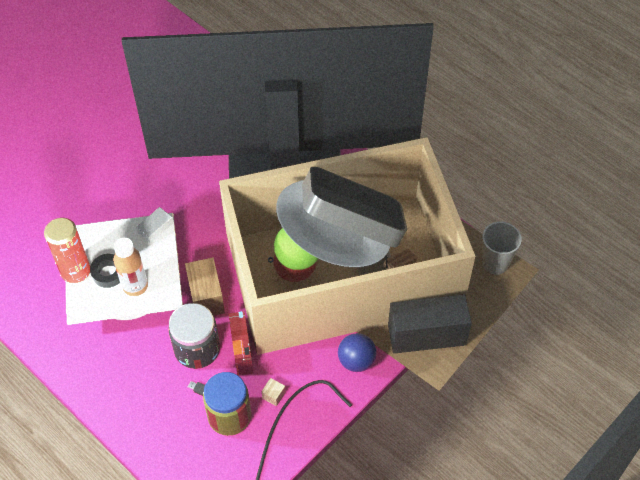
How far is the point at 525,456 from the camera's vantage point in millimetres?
2360

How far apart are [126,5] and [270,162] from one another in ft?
1.975

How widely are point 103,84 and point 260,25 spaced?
101.1 centimetres

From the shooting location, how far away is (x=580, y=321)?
2548mm

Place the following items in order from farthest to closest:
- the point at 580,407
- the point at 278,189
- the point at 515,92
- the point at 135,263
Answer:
1. the point at 515,92
2. the point at 580,407
3. the point at 278,189
4. the point at 135,263

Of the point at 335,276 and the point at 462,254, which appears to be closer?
the point at 462,254

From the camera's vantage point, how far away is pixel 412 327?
176.2cm

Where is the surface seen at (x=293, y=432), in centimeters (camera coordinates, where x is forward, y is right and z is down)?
(174.9, -4.4, 32.2)

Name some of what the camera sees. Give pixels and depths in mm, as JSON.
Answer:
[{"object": "can", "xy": [67, 250], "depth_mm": 1731}, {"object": "bottle", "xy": [130, 268], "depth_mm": 1732}]

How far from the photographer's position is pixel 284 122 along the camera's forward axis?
1858mm

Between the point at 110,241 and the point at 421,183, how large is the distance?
1.890 feet

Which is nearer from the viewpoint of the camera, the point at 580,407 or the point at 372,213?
the point at 372,213

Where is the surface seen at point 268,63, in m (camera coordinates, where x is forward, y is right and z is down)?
(1.767, -0.087, -0.298)

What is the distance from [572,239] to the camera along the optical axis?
267.8 centimetres

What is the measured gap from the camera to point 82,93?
2156 millimetres

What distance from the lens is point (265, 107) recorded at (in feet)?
6.107

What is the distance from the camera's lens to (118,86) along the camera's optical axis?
2166 mm

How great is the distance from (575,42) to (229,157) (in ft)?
4.662
